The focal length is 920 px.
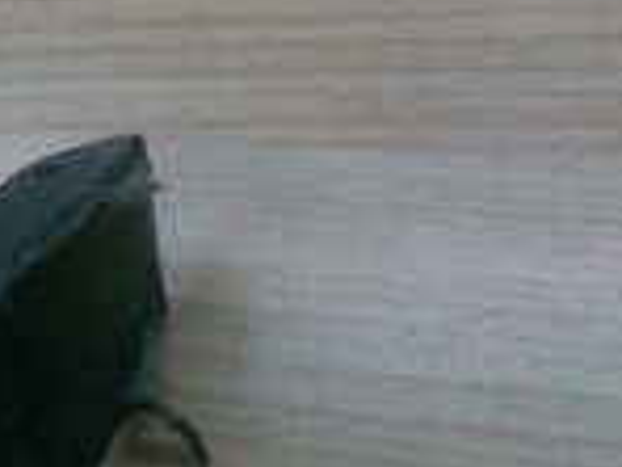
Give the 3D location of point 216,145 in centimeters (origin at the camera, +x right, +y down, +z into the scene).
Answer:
(-1.1, -1.1, 11.3)

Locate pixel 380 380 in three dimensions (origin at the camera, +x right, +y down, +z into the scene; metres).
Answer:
(0.008, 0.015, 0.099)

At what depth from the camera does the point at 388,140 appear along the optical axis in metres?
0.110

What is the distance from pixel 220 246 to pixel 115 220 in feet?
0.086

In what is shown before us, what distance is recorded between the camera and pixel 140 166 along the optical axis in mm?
89

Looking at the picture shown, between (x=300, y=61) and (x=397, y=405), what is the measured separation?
0.147 ft

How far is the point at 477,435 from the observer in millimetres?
96

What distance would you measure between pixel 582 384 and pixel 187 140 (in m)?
0.054

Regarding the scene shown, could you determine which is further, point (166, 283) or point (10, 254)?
point (166, 283)

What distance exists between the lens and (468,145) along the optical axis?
4.26 inches

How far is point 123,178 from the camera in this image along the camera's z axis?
0.280 ft

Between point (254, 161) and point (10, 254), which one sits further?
point (254, 161)

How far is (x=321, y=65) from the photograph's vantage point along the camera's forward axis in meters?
0.116

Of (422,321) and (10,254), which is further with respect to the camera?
(422,321)

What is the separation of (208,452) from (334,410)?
0.013 meters

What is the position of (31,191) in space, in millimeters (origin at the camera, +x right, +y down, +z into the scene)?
(-23, -4, 81)

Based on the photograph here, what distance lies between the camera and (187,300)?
0.106 m

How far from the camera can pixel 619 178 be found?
0.340 feet

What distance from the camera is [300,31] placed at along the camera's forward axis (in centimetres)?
11.8

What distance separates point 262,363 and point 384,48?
42mm

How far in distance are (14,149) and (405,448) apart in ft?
0.195
